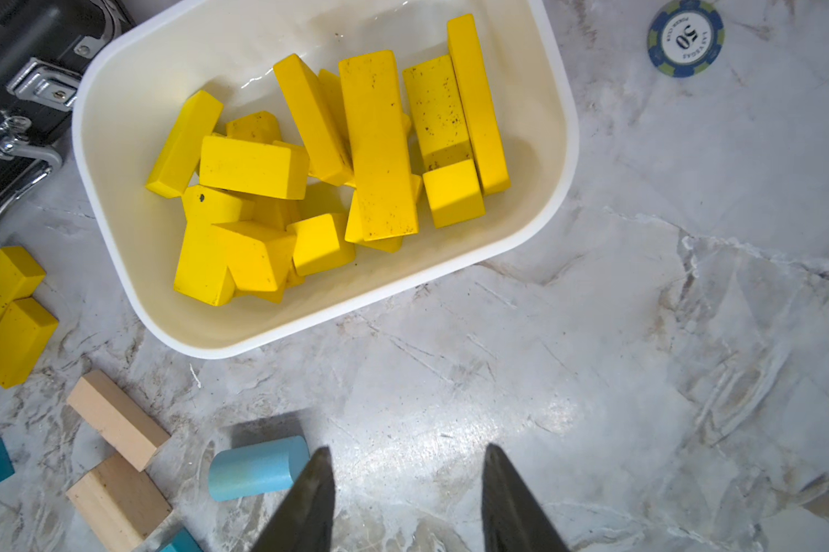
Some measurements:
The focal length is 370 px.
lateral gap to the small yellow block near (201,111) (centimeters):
left 13
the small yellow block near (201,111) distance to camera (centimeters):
22
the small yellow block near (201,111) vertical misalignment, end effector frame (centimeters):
up 6
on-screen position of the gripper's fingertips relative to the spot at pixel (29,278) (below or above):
below
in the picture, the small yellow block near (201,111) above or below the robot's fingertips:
above
